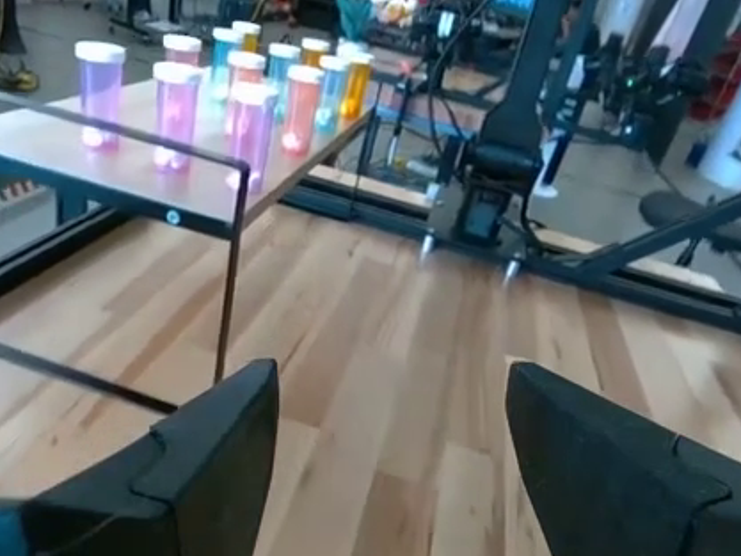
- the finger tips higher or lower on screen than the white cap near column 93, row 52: lower
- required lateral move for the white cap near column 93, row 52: left
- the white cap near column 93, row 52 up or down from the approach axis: up
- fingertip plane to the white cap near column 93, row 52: 27.8cm
